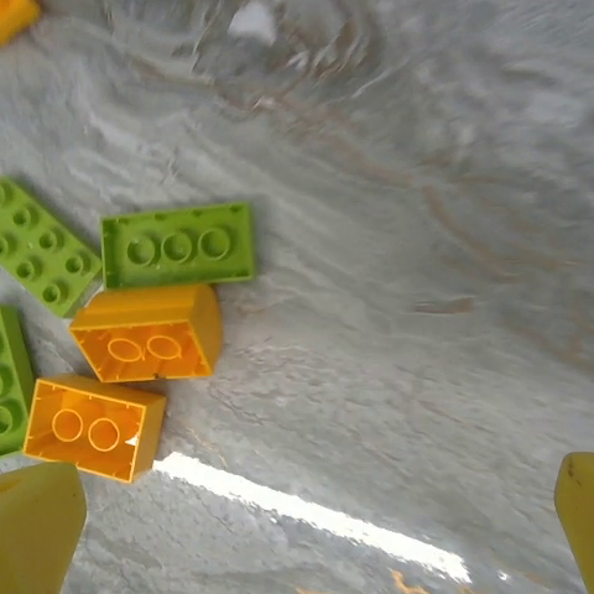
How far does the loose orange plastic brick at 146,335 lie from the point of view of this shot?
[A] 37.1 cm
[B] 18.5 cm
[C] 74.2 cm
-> [B] 18.5 cm
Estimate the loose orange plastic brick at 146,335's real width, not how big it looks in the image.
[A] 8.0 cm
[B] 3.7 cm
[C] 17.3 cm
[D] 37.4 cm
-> [B] 3.7 cm
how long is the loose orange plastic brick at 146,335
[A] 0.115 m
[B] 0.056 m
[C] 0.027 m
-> [B] 0.056 m
